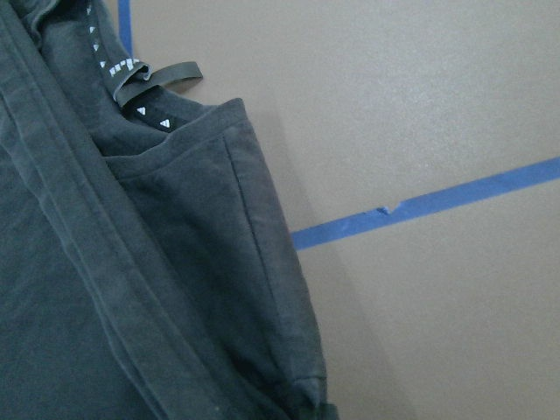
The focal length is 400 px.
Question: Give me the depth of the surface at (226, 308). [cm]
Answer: Roughly 18.4 centimetres.

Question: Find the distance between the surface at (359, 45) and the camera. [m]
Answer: Roughly 0.235 metres.

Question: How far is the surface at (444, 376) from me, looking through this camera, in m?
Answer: Roughly 0.160 metres.

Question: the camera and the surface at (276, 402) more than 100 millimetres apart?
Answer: Yes.

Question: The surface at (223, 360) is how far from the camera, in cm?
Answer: Roughly 17.4 centimetres.

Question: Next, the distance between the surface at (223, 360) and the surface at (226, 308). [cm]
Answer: Roughly 2.2 centimetres.

